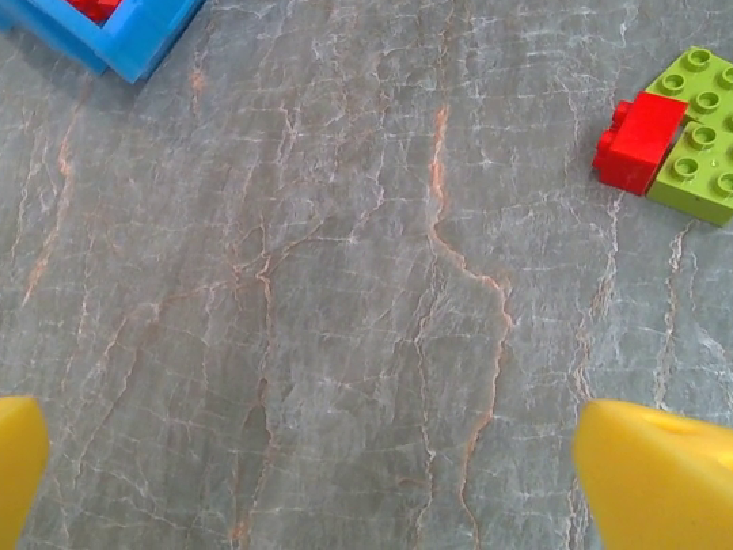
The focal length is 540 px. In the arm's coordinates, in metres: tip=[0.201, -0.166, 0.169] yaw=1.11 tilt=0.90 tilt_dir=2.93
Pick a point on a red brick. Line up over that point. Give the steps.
Red brick: pixel (637, 140)
Where the gripper would land: (426, 443)
Offset right in the picture ≈ 0.102 m
Offset up in the picture ≈ 0.114 m
Picture right, in the arm's axes = (cos(yaw), sin(yaw)) = (cos(1.11), sin(1.11)) = (0.445, 0.896)
Picture up, in the arm's axes = (-sin(yaw), cos(yaw)) = (-0.896, 0.445)
Move = offset right × picture right + offset up × picture up = 0.102 × (0.445, 0.896) + 0.114 × (-0.896, 0.445) = (-0.057, 0.142) m
New position = tip + move = (0.201, -0.166) + (-0.057, 0.142) = (0.144, -0.024) m
Length of the move = √((-0.057)² + 0.142²) = 0.153 m
Lined up before moving (within 0.02 m)? 0.153 ≥ 0.02, so no
